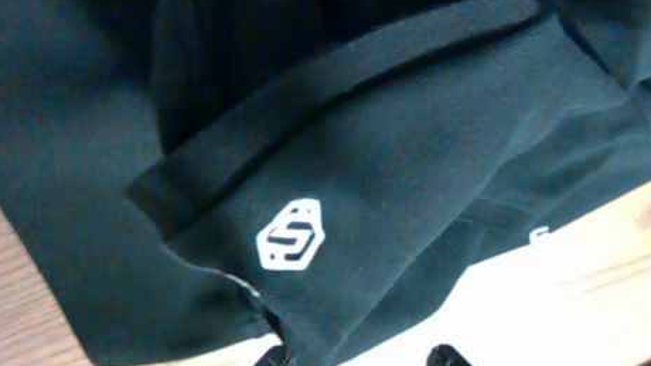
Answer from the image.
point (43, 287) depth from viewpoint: 19 cm
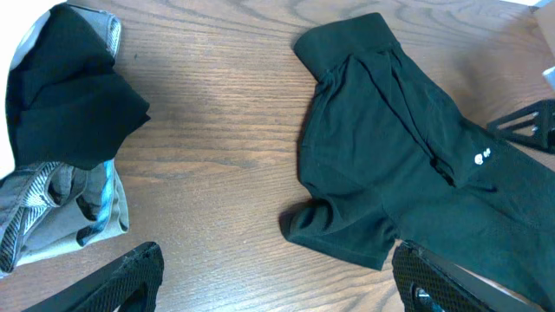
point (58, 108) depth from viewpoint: 20 cm
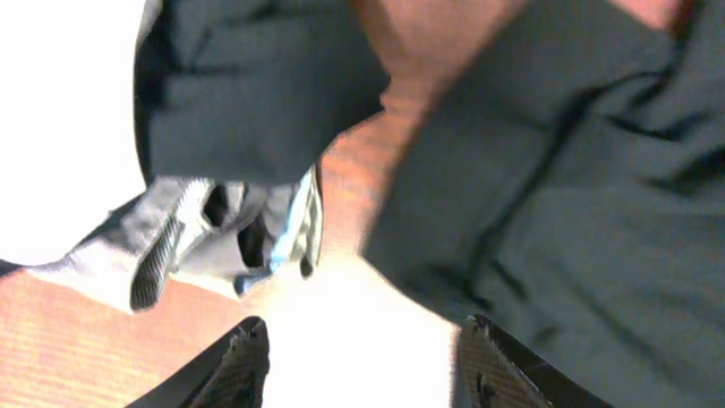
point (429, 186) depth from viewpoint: 22 cm
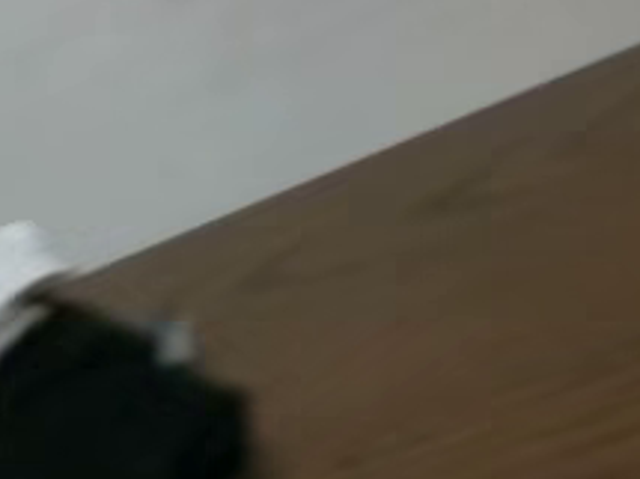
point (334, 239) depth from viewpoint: 55 cm
